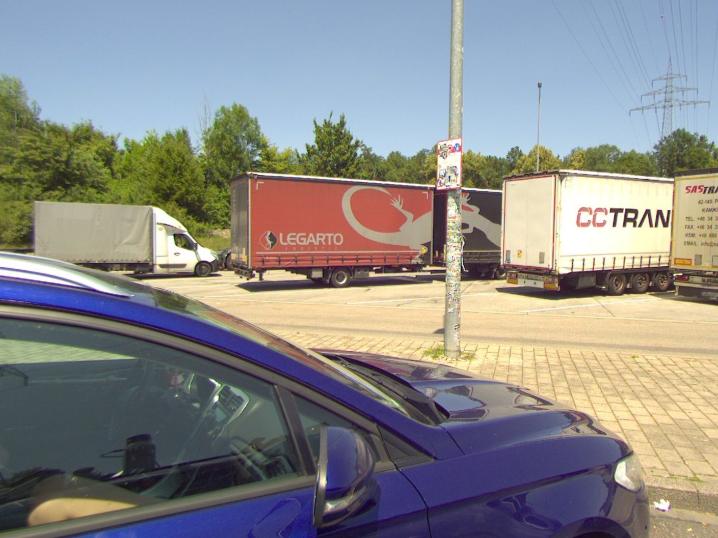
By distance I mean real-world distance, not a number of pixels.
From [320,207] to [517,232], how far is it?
7154 millimetres

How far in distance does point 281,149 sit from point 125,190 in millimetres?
13638

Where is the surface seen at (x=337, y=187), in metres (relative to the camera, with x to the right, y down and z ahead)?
(-0.82, -2.96, 18.96)

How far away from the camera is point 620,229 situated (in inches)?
667

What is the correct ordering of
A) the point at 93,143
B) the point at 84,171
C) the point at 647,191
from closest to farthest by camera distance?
the point at 647,191
the point at 84,171
the point at 93,143

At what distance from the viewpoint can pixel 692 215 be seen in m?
15.1

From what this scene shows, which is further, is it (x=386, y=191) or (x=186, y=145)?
(x=186, y=145)

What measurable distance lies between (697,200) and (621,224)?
8.14 feet

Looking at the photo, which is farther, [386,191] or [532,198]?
[386,191]

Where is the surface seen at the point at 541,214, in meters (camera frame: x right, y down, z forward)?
(5.90, -1.68, 15.82)

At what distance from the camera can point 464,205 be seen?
21.8 m

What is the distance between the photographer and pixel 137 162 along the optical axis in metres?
42.0

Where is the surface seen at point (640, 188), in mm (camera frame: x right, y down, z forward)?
(10058, -2777, 17316)

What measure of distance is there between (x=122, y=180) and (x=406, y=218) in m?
27.5

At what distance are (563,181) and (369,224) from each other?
24.3 feet

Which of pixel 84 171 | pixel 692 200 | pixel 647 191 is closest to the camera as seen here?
pixel 692 200

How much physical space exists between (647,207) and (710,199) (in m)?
2.95

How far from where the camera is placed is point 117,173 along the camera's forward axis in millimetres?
43972

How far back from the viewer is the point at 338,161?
147 feet

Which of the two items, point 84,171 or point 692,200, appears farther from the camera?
point 84,171

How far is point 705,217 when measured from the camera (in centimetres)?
1473

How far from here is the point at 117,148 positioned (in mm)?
47512

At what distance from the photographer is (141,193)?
1518 inches
